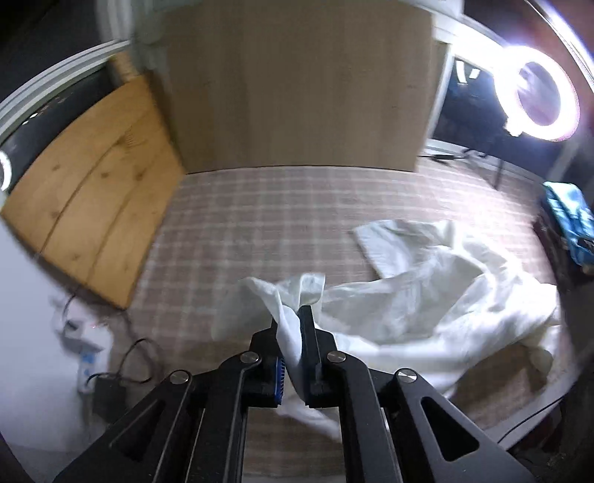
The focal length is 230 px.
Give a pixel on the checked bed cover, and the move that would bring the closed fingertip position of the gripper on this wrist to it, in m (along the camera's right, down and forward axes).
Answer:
(260,223), offset (-0.060, -0.081, 0.277)

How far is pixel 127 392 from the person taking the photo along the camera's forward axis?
227mm

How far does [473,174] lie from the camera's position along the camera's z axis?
0.527m

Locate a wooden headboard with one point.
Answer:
(93, 201)

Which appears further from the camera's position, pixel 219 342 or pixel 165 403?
pixel 219 342

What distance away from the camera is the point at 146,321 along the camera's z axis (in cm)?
30.2

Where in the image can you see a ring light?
[538, 100]

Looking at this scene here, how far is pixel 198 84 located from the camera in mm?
352

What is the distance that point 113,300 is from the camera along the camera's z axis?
286mm

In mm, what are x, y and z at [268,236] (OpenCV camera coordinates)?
(-44, -23, 392)

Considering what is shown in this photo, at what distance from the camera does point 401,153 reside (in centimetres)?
46.5

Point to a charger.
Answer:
[104,379]

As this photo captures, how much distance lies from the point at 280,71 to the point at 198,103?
7.26 inches

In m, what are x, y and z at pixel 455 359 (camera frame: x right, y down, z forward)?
(0.210, 0.144, 0.218)

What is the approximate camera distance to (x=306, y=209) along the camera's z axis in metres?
0.426

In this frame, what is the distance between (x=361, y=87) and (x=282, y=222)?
32.2 centimetres

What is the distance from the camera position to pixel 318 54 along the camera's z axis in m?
0.316

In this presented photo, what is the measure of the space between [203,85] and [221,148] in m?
0.158

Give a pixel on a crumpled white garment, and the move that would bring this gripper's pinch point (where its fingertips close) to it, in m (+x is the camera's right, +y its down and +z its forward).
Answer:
(427,294), offset (0.196, 0.031, 0.161)

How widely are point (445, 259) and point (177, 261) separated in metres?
0.457

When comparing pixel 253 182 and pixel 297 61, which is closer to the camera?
pixel 297 61

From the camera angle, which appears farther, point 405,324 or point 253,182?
point 253,182
